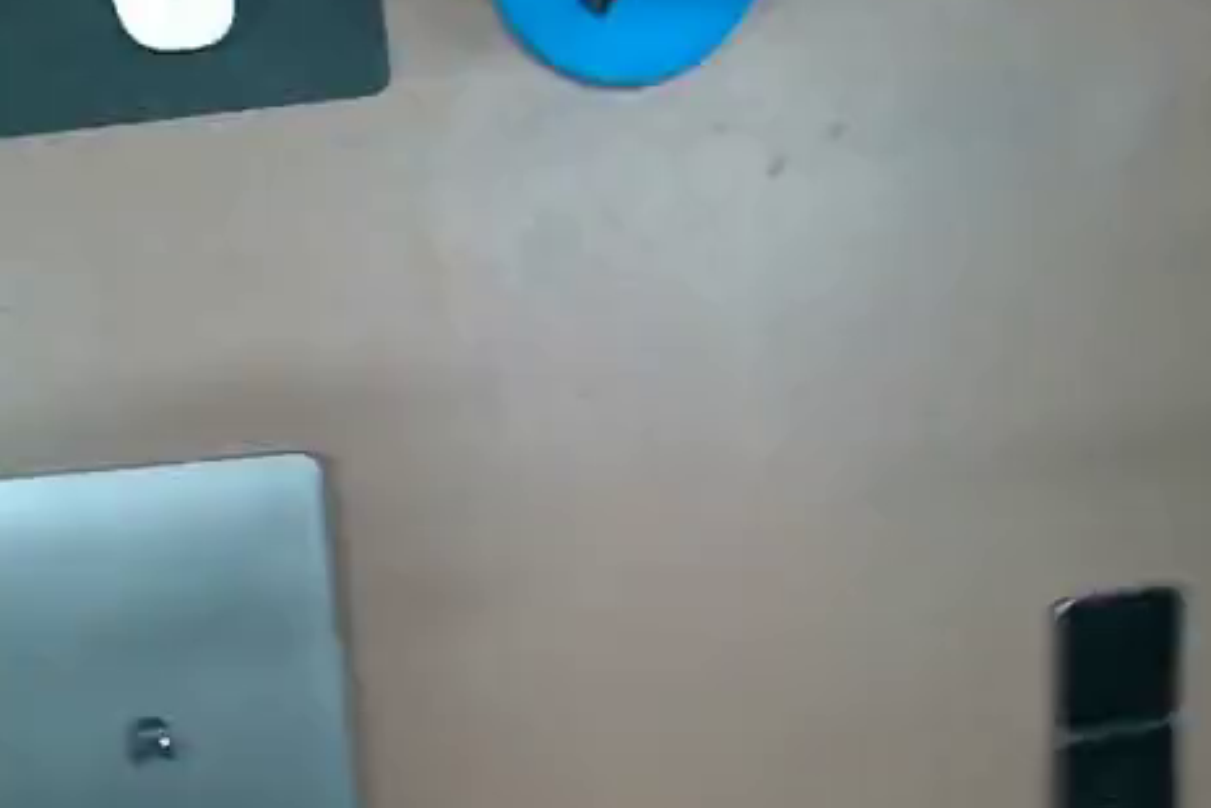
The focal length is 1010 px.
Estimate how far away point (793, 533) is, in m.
0.556
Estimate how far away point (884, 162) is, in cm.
51.4
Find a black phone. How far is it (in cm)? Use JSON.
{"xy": [1115, 723], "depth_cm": 59.0}
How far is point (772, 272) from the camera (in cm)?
52.4
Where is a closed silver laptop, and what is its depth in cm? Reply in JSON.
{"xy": [147, 694], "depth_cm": 55.0}
